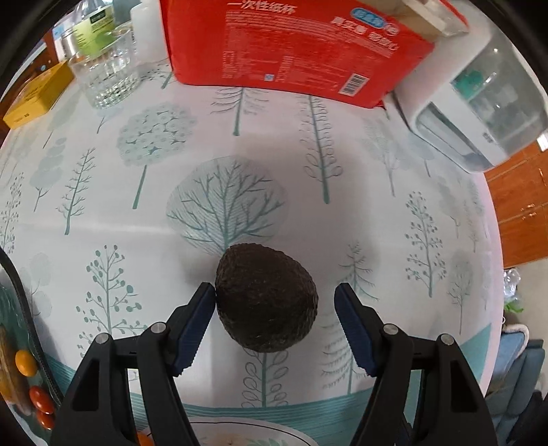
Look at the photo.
### What's the camera's distance to the avocado at pixel <266, 297>?
Approx. 10.2 centimeters

### Okay, how far behind the surface at <131, 342> does the surface at <192, 119> sit?
Approx. 11.5 centimeters

### Answer this for the image: the surface at <412, 307> closer to the camera than the surface at <212, 320>? (Y/N)
N

### Estimate the extra distance from the camera to the surface at <378, 218> compared with the surface at <120, 325>.
Approx. 7.1 centimeters

### From the camera, how far is the surface at <396, 213>?
Approx. 20.2 centimeters

